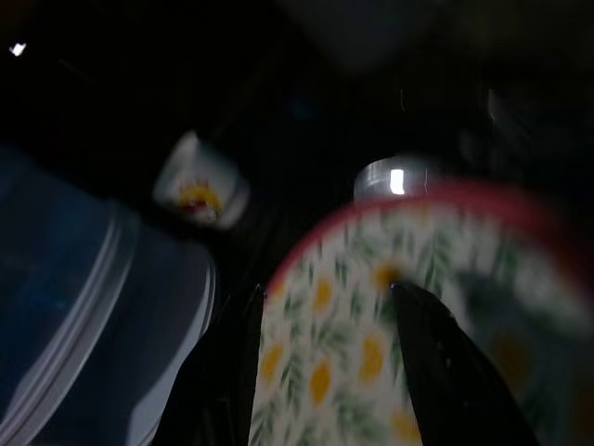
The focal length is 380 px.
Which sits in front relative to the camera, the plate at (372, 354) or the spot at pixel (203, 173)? The plate at (372, 354).
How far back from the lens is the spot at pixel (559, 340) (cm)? Around 12.5 cm.
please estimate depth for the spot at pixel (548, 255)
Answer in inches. Around 5.4 in.
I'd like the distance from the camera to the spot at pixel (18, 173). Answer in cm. Around 30.5 cm.
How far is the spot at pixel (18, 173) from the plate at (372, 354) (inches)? Around 12.4 in.
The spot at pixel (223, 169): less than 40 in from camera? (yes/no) Yes.
